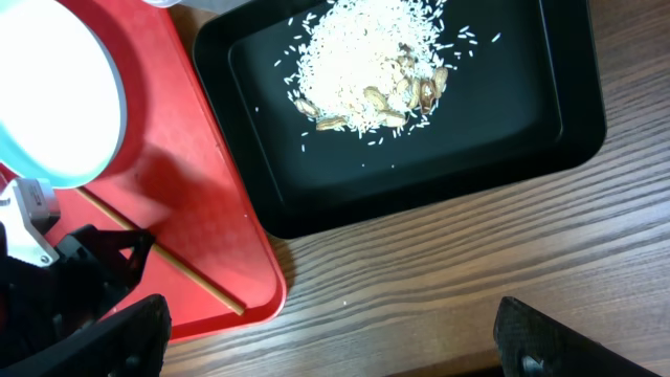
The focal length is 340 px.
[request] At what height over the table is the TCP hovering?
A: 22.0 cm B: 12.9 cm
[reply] A
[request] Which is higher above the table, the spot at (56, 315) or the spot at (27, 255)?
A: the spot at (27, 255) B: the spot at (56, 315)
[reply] B
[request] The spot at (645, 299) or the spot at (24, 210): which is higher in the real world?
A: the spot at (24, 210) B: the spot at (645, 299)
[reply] A
